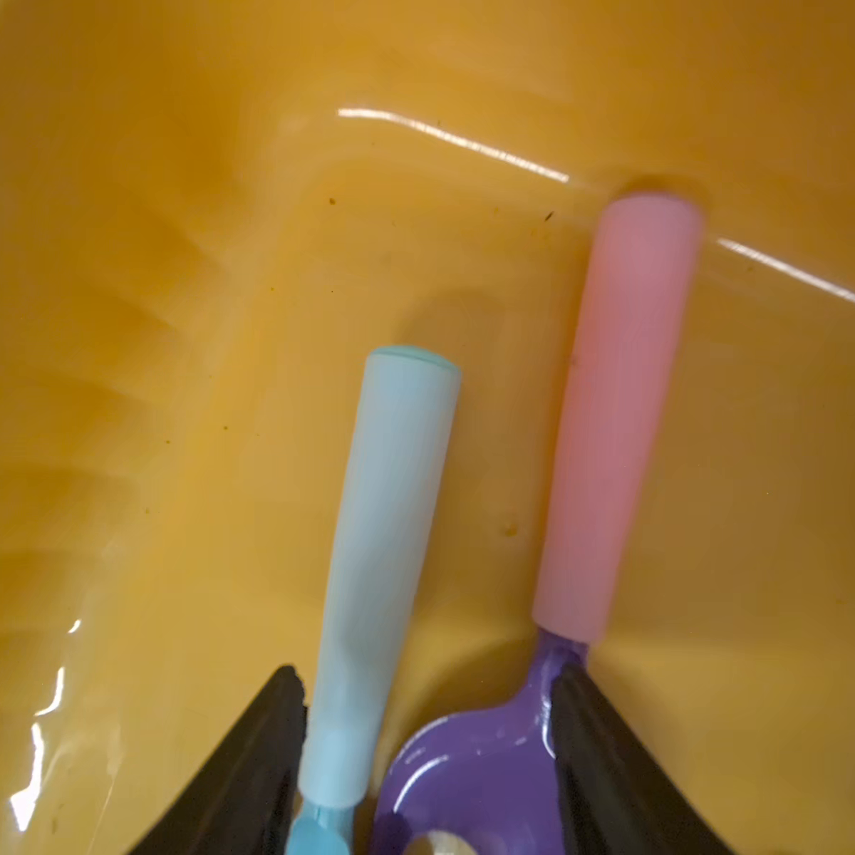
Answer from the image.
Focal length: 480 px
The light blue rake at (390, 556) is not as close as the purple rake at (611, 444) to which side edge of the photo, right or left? right
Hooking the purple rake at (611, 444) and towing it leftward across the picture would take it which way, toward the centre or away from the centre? toward the centre
